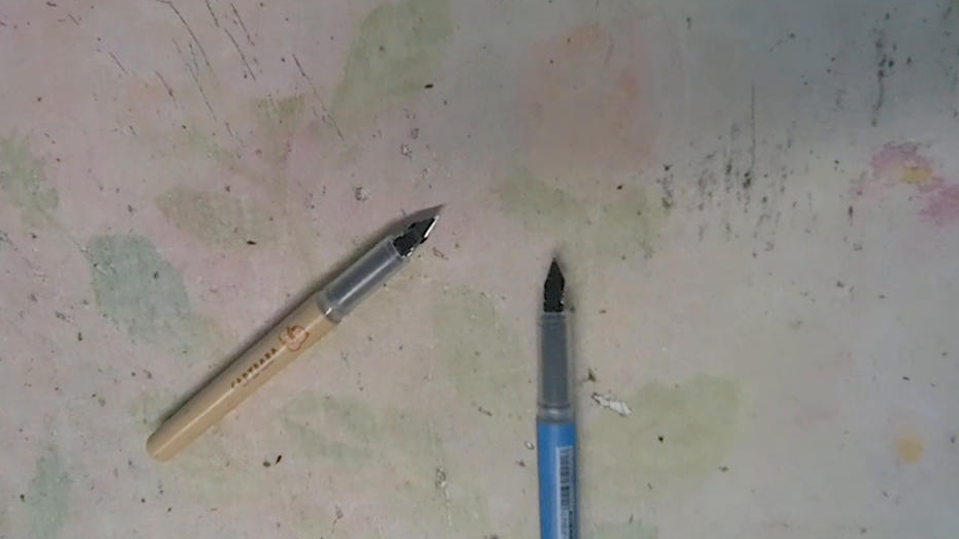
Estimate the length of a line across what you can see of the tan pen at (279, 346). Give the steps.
Actual size ≈ 12.4 cm
Opposite edges: (151, 454), (438, 214)
Size in pixels = √((438 − 151)² + (454 − 214)²) = 374 px
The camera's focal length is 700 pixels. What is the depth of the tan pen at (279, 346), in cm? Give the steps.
Depth = focal length × actual size ÷ size in pixels = 700 × 12.4 ÷ 374 = 23.2 cm
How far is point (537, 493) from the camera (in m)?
0.218
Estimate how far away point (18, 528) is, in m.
0.257
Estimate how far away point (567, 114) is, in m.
0.213
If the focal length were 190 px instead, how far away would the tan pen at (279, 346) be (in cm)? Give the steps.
Depth = focal length × actual size ÷ size in pixels = 190 × 12.4 ÷ 374 = 6.3 cm
